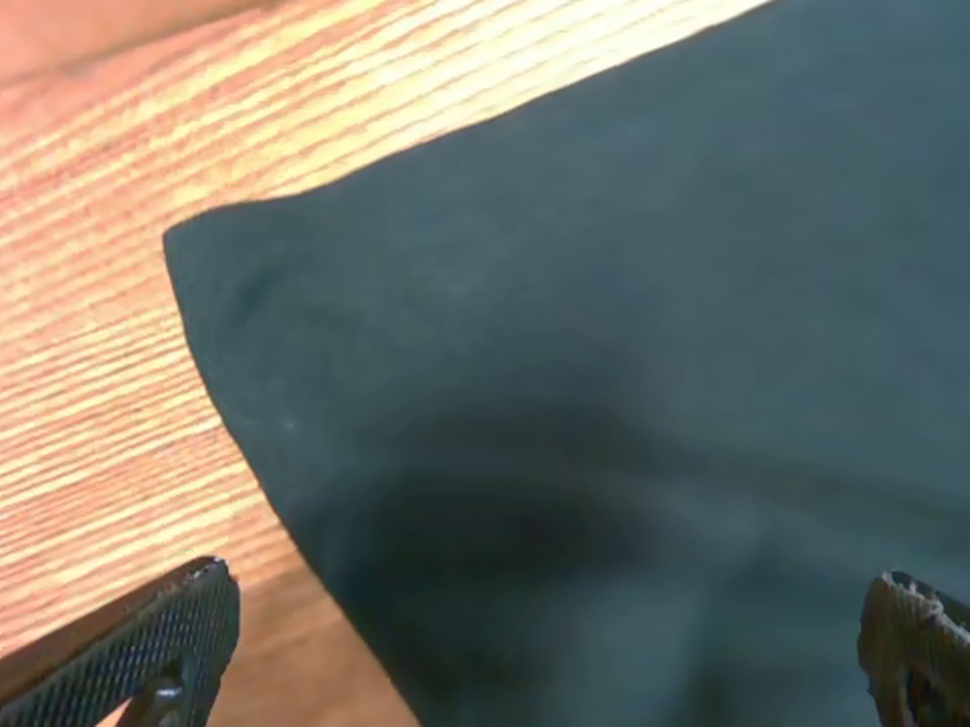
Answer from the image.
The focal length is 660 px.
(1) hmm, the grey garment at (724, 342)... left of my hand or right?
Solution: right
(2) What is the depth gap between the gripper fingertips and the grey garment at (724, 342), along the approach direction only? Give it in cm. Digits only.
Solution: 9
